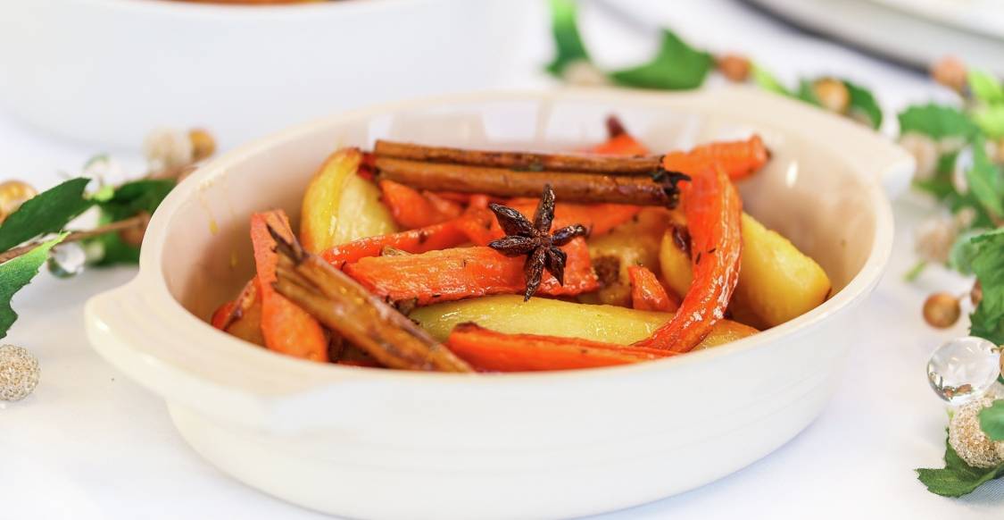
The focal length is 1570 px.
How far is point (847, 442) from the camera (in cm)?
41.1
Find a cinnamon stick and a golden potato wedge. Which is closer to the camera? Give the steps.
Cinnamon stick: at (525, 182), depth ≈ 45.2 cm
Golden potato wedge: at (560, 319), depth ≈ 40.0 cm
Compare the depths: 40.0 < 45.2
Answer: golden potato wedge
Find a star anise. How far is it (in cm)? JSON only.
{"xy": [535, 240], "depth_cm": 41.1}
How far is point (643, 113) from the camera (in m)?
0.509
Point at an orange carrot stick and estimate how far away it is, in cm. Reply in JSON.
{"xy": [467, 274], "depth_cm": 40.9}
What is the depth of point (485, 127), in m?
0.506
